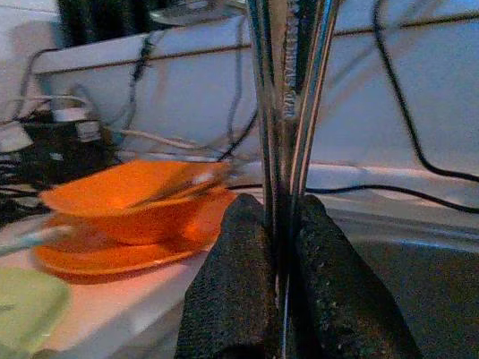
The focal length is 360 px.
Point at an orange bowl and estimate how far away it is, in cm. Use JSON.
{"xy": [101, 197], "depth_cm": 42.5}
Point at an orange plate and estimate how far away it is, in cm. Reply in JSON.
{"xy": [87, 252], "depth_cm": 35.1}
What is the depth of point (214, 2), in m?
0.434
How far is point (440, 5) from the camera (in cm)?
33.5
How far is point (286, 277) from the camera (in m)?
0.084
